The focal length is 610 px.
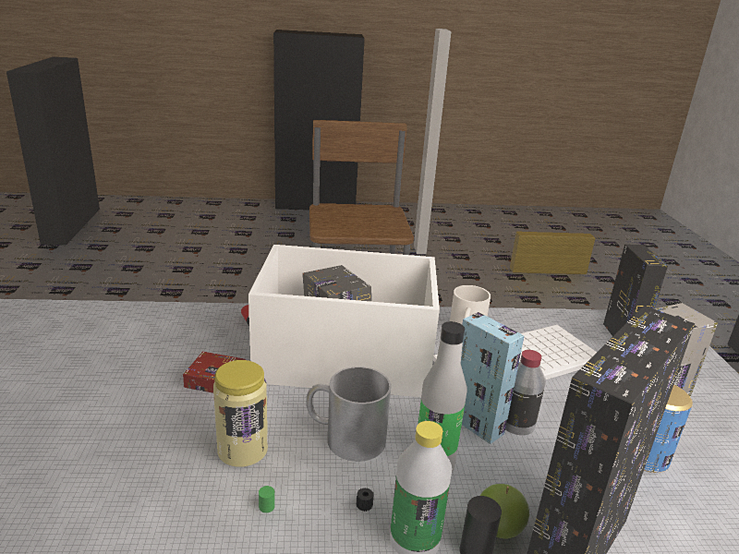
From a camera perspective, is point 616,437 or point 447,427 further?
point 447,427

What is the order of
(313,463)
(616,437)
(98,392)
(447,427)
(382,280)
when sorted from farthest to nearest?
(382,280), (98,392), (313,463), (447,427), (616,437)

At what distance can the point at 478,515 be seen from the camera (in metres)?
0.71

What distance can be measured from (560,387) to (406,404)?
0.28m

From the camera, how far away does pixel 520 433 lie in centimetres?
94.7

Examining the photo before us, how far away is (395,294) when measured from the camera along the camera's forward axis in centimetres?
115.0

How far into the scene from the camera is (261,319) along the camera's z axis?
3.183 feet

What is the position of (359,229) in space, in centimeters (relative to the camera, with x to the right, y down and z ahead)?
(-4.2, -20.4, 260.0)

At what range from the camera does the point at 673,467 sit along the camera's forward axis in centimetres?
90.4

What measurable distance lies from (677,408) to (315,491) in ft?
1.68

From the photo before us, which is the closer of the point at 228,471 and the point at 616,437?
the point at 616,437

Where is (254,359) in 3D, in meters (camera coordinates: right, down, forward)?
(-0.191, 0.137, 1.005)

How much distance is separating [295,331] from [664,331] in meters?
0.55

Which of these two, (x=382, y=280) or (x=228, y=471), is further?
(x=382, y=280)

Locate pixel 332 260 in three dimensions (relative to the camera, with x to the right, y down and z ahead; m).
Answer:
(-0.070, -0.030, 1.127)

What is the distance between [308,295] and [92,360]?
39.3cm

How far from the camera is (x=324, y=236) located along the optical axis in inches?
98.60

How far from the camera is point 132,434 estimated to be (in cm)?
89.8

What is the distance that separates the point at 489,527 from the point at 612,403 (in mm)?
251

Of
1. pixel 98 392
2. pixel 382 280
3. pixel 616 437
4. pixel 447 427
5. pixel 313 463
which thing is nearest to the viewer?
pixel 616 437

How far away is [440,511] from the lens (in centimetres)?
70.6

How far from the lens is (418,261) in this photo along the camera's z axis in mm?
1118

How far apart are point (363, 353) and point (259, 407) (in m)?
0.23
